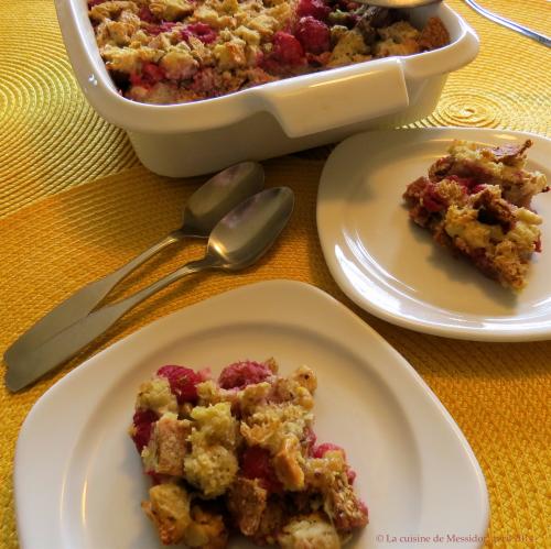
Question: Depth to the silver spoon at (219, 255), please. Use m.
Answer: Roughly 0.480 m

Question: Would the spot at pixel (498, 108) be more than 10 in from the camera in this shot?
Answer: Yep

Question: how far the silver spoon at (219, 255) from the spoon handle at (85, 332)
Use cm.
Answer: Roughly 8.0 cm

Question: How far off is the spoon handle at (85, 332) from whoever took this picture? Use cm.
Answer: Roughly 44.1 cm

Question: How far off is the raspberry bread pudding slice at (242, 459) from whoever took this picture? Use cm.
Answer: Roughly 38.1 cm

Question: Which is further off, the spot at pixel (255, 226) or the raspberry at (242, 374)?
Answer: The spot at pixel (255, 226)

